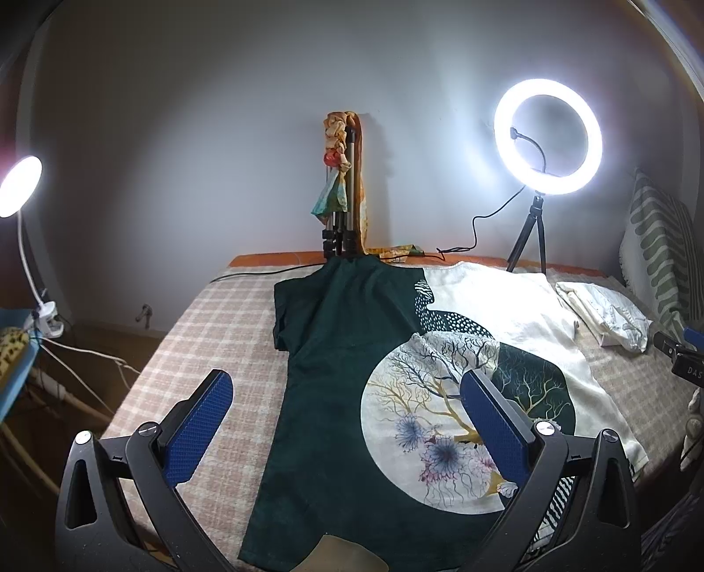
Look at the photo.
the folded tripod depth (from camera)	539 mm
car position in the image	no car in this image
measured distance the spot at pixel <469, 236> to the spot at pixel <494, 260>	92 mm
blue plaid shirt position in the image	blue plaid shirt not found
